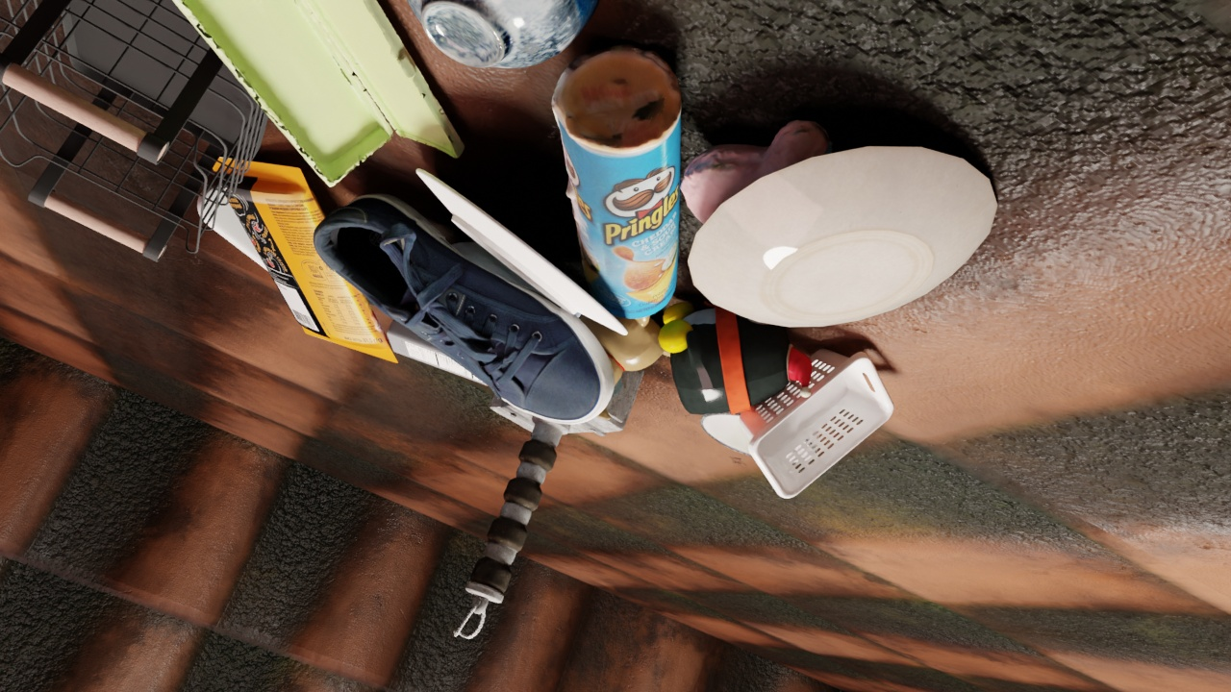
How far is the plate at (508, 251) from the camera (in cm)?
70.3
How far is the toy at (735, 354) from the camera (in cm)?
74.8
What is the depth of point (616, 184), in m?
0.56
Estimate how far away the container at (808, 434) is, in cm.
76.8
